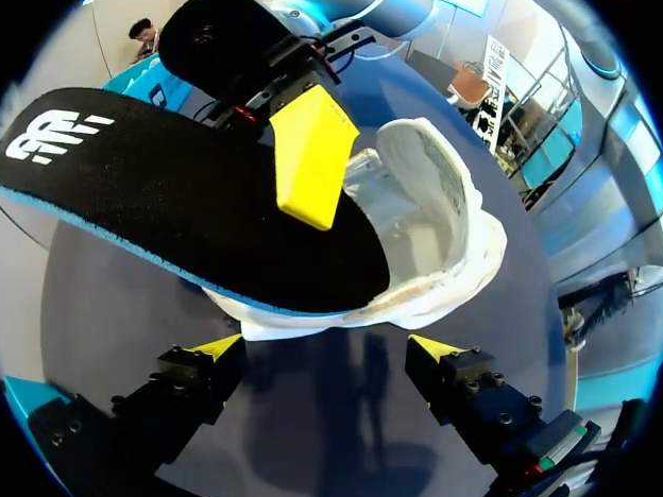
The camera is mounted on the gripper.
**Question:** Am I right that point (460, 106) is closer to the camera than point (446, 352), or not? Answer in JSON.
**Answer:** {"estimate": false}

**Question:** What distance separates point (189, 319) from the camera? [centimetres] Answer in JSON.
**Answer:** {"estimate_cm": 18.3}

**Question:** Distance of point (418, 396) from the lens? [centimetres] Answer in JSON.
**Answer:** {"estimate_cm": 17.1}

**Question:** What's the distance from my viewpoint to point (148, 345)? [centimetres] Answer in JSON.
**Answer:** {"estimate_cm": 16.3}

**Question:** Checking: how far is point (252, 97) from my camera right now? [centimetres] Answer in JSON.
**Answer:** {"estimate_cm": 9.8}

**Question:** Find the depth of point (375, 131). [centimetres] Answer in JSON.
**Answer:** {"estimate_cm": 32.4}

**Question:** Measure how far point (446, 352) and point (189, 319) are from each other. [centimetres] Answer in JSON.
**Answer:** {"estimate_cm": 21.9}

